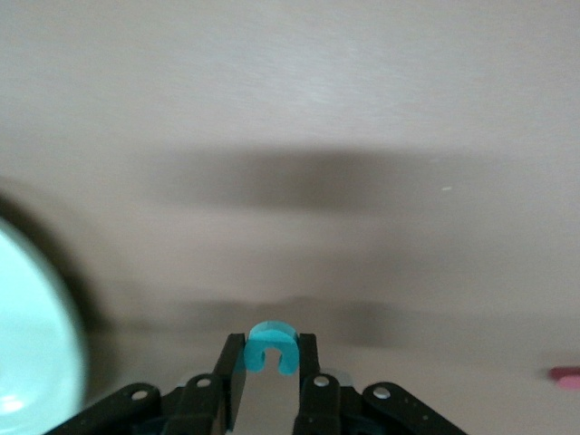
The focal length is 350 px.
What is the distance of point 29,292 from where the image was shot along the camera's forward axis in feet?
0.650

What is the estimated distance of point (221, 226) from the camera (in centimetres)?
18.8

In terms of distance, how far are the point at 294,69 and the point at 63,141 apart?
0.126 m

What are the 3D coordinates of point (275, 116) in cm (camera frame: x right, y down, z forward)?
(-0.8, -5.2, 17.2)

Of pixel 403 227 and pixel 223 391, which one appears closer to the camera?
pixel 223 391

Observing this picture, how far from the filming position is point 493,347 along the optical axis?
0.640 ft

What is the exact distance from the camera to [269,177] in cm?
18.0

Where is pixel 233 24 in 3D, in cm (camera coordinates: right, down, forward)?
(-2.8, -9.2, 16.3)

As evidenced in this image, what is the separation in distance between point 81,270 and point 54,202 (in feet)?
0.133

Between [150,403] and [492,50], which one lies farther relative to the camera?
[492,50]

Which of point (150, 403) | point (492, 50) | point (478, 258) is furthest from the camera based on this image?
point (478, 258)

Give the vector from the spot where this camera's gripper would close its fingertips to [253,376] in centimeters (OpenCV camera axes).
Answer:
(-1.4, 3.1, 4.7)

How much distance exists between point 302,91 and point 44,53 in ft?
0.423

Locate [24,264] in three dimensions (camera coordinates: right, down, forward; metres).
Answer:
(-0.131, 0.021, 0.170)

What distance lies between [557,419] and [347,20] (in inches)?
9.77

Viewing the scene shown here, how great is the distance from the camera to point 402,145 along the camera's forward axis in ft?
0.562

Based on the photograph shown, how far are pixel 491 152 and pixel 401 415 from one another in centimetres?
13.1

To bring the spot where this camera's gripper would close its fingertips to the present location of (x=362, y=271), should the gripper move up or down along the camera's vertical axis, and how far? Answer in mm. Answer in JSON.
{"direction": "up", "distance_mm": 35}

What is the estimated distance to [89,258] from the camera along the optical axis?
0.649 feet

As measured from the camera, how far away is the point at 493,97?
163mm

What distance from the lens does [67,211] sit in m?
0.192

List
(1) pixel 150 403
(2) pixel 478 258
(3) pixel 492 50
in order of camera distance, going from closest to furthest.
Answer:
1. (1) pixel 150 403
2. (3) pixel 492 50
3. (2) pixel 478 258

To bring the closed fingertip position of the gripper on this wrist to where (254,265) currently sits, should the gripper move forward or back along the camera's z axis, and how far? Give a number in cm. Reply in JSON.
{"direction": "forward", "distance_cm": 2.8}

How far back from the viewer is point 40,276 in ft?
0.563

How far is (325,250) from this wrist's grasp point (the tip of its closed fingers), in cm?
5.9

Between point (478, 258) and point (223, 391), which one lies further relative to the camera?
point (478, 258)

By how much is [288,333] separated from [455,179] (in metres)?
0.110
